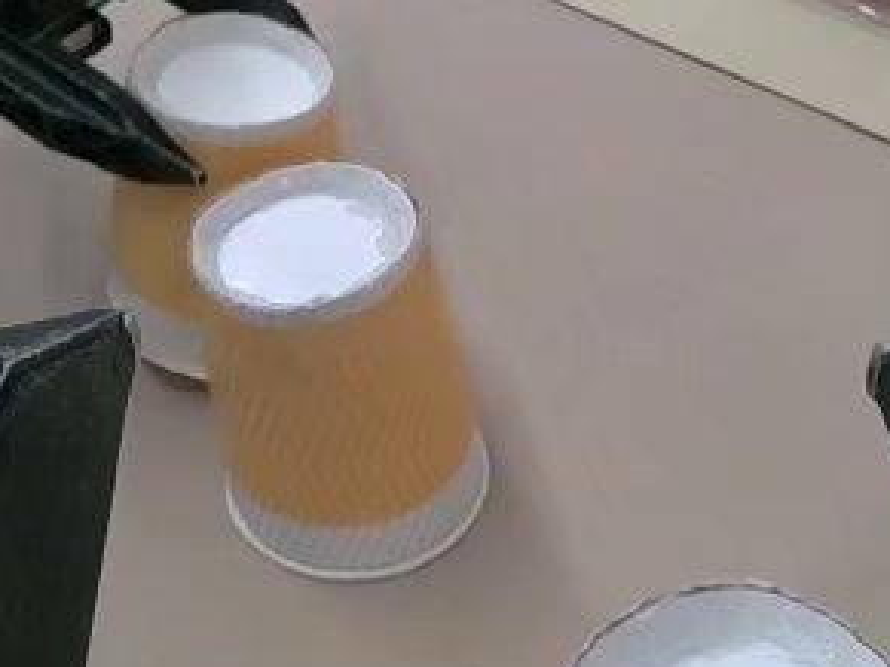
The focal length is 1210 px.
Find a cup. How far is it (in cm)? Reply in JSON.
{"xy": [356, 460], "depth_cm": 28.2}
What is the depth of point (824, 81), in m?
0.442
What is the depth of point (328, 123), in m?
0.328
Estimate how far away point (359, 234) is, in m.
0.273
